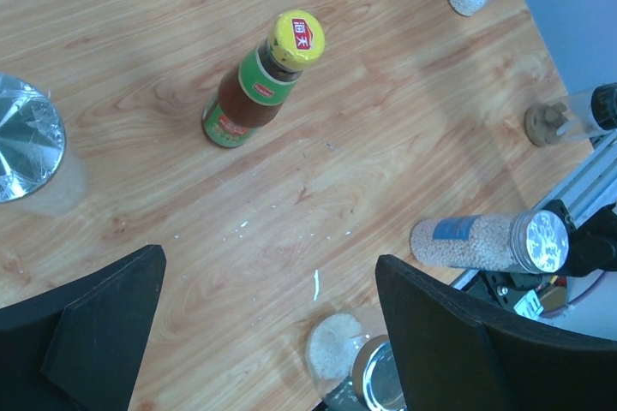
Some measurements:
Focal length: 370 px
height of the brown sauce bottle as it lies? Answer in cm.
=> 19.0 cm
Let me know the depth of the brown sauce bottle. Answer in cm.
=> 26.1 cm
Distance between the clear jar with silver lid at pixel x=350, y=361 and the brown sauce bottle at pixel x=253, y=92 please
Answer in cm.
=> 26.3 cm
